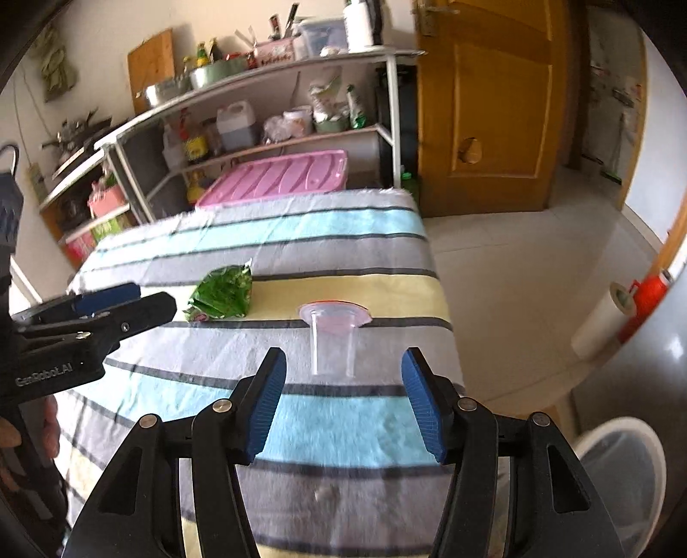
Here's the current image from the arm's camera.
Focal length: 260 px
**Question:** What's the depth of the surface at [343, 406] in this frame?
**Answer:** Roughly 14.8 cm.

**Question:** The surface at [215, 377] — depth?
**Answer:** It's roughly 16.9 cm from the lens.

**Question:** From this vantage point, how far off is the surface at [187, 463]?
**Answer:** Somewhere near 12.5 cm.

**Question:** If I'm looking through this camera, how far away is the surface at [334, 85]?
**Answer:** Somewhere near 78.7 cm.

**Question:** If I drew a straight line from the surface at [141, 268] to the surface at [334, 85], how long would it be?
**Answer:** I get 93.3 cm.

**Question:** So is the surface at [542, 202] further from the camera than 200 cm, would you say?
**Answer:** No

